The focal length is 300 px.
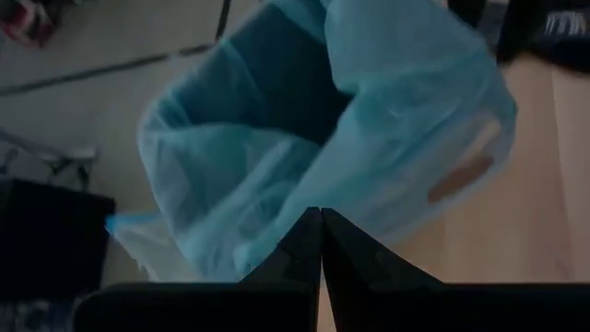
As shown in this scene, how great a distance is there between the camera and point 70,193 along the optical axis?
164.2 cm

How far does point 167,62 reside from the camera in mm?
2141

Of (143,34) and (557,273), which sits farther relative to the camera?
(143,34)

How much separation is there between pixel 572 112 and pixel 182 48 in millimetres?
2236

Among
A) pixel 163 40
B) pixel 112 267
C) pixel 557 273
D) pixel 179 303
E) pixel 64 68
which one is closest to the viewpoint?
pixel 179 303

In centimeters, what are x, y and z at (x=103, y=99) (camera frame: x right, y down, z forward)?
(-151.6, -54.5, 231.8)

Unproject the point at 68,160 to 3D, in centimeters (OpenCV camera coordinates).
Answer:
(-168.9, -5.7, 218.2)

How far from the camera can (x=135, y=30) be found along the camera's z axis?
242.5cm

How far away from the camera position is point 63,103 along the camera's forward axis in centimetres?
252.0

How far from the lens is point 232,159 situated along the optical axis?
0.740 feet

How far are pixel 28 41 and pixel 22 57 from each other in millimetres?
282

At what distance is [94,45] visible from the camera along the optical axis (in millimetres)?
2627

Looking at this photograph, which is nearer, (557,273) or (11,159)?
(557,273)

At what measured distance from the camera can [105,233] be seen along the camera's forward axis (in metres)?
1.82

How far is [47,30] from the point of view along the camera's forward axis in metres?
3.02

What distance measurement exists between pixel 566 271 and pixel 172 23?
259.3 cm

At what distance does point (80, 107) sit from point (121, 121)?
572 millimetres
